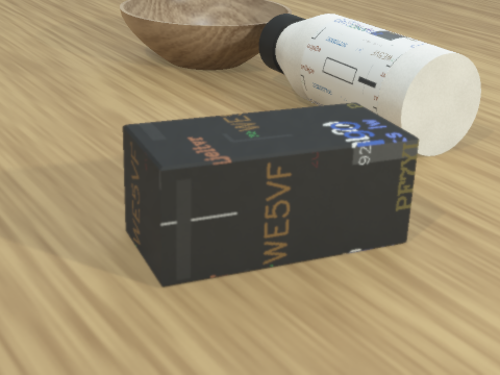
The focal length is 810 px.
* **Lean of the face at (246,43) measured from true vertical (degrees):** 37
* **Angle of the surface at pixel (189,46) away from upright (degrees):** 40
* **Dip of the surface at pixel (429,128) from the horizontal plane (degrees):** 90
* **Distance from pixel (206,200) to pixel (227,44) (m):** 0.214
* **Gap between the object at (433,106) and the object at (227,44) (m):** 0.009
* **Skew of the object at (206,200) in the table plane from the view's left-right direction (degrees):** 23
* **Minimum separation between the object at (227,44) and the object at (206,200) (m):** 0.154
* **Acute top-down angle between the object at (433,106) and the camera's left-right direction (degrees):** 59
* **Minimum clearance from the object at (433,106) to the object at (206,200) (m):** 0.044
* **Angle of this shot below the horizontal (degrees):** 23
